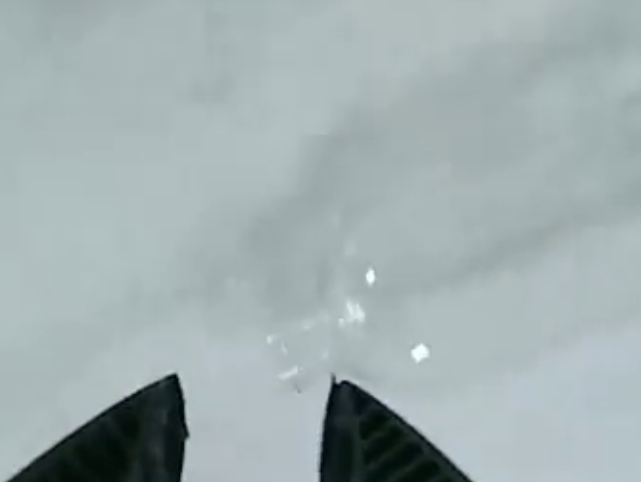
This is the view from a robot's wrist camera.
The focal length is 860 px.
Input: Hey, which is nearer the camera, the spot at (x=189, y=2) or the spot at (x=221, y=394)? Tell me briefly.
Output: The spot at (x=189, y=2), it seems.
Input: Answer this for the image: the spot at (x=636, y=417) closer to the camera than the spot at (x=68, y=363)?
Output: no
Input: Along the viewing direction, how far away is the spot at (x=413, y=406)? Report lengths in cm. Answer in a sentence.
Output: The depth is 22.3 centimetres.
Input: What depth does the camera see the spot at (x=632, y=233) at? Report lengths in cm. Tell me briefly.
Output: 21.6 centimetres from the camera.
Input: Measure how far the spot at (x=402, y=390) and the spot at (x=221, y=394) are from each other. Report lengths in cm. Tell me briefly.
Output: approx 4.6 centimetres
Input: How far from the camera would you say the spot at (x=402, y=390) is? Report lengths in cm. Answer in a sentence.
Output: It's 22.0 centimetres away.
